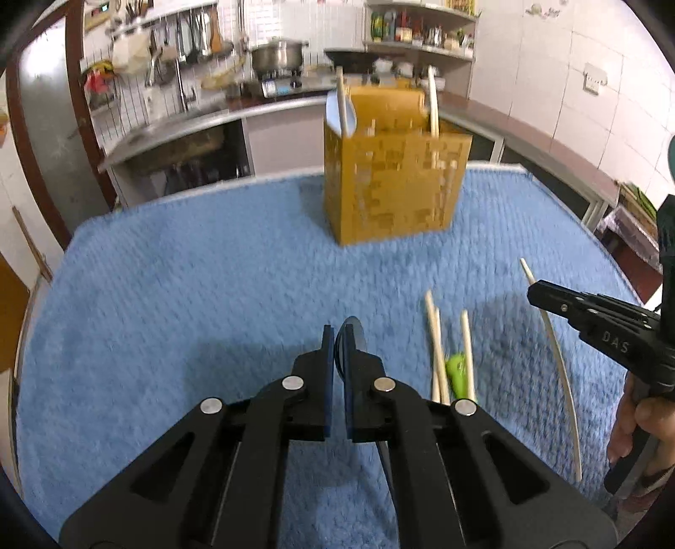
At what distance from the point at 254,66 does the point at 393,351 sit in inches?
50.33

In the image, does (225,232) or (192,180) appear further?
(192,180)

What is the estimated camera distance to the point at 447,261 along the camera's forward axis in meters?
0.281

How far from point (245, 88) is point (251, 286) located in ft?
4.163

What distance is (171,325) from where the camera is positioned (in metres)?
0.218

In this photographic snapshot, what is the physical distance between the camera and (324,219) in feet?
1.082

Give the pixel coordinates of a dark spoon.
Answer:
[359, 335]

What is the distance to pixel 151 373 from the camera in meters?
0.181

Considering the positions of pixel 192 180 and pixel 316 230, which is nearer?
pixel 316 230

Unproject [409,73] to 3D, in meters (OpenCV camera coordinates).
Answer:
(0.491, -1.334, 1.359)

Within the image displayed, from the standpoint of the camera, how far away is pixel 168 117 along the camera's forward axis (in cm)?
95.2

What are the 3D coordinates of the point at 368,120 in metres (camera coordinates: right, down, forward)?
(0.036, -0.170, 0.263)

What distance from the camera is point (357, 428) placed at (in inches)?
2.53

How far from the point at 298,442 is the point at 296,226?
243mm

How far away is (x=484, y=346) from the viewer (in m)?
0.207

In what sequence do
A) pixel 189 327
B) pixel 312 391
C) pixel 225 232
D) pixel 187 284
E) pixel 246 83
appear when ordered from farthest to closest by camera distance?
pixel 246 83 → pixel 225 232 → pixel 187 284 → pixel 189 327 → pixel 312 391

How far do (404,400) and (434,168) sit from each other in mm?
245

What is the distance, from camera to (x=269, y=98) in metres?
0.885
